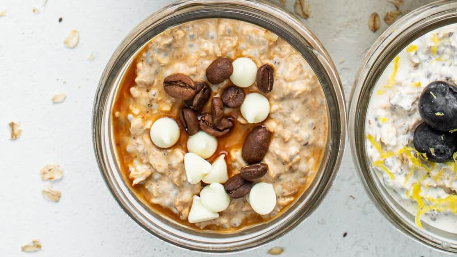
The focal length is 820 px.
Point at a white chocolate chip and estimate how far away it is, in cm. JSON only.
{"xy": [262, 198], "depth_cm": 25.9}
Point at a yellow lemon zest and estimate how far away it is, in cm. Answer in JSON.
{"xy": [419, 203], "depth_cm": 26.1}
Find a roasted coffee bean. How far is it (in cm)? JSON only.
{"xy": [255, 145], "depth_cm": 25.5}
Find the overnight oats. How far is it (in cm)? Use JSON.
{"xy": [219, 124], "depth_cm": 26.0}
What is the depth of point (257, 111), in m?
0.255
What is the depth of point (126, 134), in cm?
26.9
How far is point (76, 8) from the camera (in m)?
0.295
